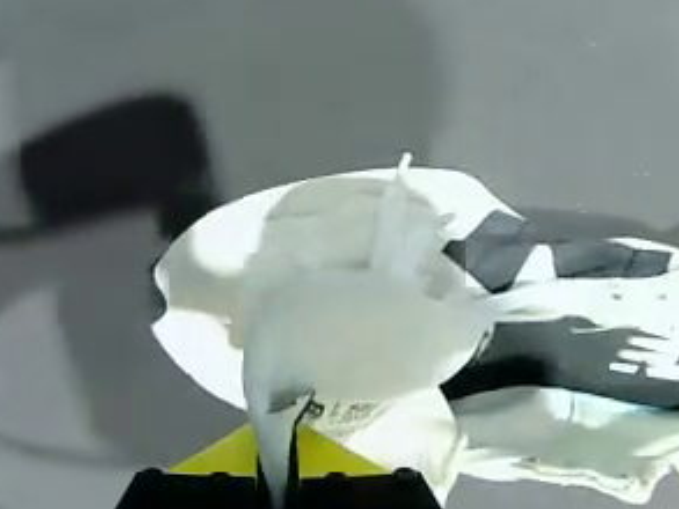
Need the closer of the sneaker @ column 619, row 366 and point column 441, row 93 to the camera.
Answer:
sneaker @ column 619, row 366
How far is point column 656, row 406 from where the picture was taken, in m?
Answer:
0.188
the camera and point column 177, row 1 more than 0.13 meters apart?
Answer:
Yes.
distance camera point column 501, row 308
I need it in m.
Answer:
0.169
Quick one: depth of point column 112, row 311, in m?
Answer:
0.231
How far is point column 677, row 100 from where the picture was taken, in m?
Answer:
0.216
Determine the distance from the sneaker @ column 619, row 366 to point column 501, row 308. I need it in m.
Answer:
0.069
